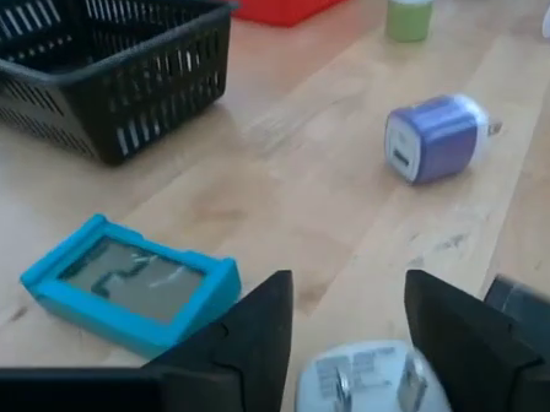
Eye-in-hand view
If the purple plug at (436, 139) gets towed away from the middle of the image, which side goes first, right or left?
right

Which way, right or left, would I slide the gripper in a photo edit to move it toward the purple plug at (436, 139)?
right

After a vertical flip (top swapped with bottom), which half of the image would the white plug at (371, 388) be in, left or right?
right

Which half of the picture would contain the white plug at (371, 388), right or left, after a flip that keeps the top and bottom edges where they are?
left

